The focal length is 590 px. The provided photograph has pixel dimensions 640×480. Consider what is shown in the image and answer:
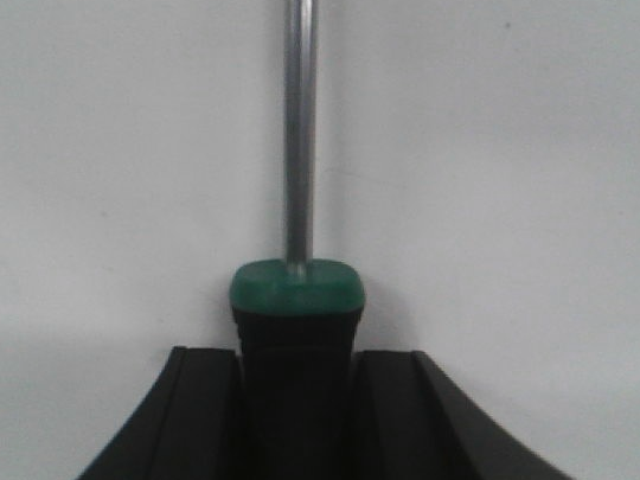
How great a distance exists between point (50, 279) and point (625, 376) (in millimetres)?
119

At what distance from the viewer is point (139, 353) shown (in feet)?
0.41

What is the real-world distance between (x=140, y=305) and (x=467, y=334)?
6.8cm

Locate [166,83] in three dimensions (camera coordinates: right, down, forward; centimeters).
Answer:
(-2.9, -3.0, 11.1)

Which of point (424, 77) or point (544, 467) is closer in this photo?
point (544, 467)

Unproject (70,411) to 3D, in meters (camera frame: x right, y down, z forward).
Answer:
(-0.056, 0.039, 0.131)

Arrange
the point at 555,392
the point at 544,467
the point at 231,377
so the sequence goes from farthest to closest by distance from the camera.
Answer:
the point at 555,392
the point at 231,377
the point at 544,467

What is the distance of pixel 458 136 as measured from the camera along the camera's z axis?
0.360 ft

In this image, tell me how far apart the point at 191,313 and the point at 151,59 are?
0.169ft

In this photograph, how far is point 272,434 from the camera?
10.2 cm

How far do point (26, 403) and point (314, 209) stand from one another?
0.262 feet

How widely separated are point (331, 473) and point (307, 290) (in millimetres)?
33

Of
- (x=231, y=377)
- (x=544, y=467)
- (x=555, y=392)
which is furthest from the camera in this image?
(x=555, y=392)

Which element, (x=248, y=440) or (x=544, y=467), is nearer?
(x=544, y=467)

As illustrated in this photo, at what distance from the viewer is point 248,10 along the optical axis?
0.351 feet

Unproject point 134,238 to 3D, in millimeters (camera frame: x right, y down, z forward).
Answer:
(-38, 0, 120)

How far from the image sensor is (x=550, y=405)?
0.400 ft

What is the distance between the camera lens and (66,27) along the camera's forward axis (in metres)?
0.11

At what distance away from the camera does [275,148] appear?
0.370ft

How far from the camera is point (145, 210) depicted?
0.387ft

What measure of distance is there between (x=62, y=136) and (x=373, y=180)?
6.2cm

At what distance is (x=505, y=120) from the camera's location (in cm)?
10.8
